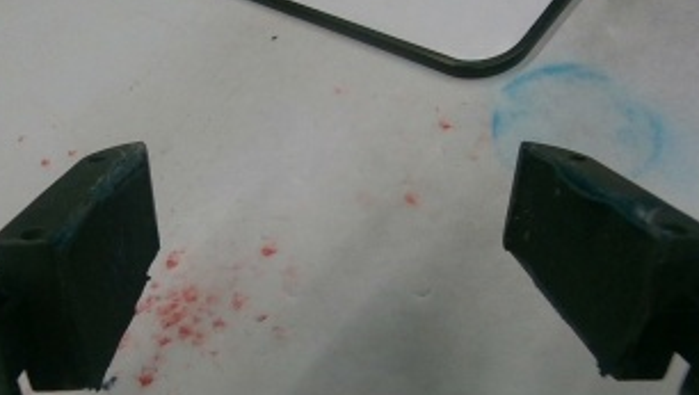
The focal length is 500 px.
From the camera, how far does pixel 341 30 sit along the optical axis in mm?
192

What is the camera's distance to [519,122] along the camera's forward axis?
0.518 feet

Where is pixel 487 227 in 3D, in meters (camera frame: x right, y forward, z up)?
(0.038, 0.141, -0.008)

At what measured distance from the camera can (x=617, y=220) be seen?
8.0cm

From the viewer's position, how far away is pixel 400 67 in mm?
179

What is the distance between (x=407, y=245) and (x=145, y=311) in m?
0.082

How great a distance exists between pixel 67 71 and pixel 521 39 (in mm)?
194

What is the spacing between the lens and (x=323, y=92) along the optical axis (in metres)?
0.180

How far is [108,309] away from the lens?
0.082m

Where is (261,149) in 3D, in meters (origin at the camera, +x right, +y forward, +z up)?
(-0.031, 0.172, 0.017)

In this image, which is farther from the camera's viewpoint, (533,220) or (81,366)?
(533,220)

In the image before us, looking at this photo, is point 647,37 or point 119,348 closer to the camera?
point 119,348

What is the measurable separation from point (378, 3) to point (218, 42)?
0.225ft

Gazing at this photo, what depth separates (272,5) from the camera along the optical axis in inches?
8.27

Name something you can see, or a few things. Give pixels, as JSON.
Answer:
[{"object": "smudged blue ring", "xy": [579, 119]}]

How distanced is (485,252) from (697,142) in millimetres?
66

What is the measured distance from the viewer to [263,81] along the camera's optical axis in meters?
0.189

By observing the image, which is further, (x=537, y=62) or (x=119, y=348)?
(x=537, y=62)
